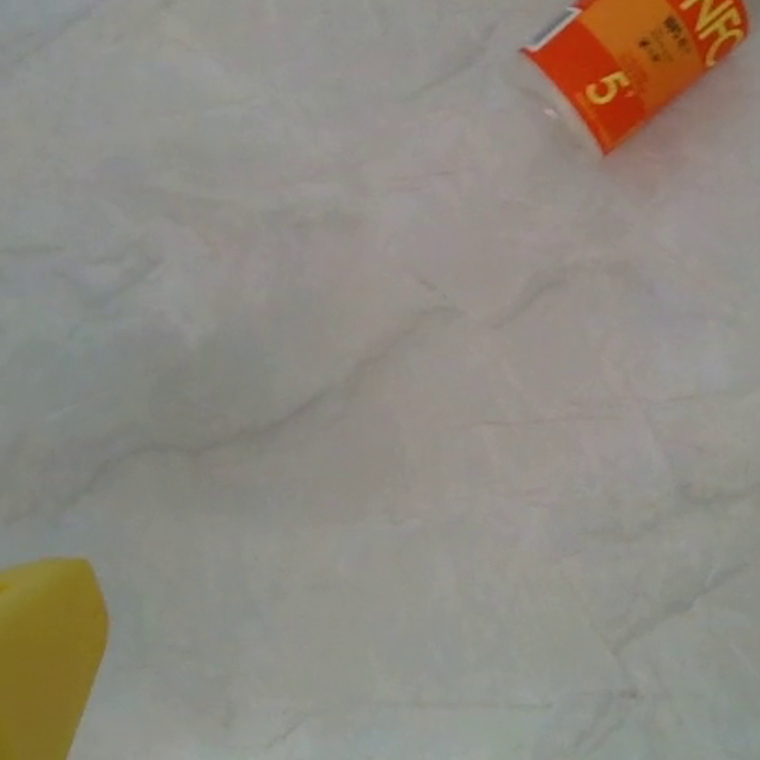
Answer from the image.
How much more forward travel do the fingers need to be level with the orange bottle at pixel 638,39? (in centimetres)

22.9

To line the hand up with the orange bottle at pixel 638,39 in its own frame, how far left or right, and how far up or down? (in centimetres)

right: 6.9; up: 4.5

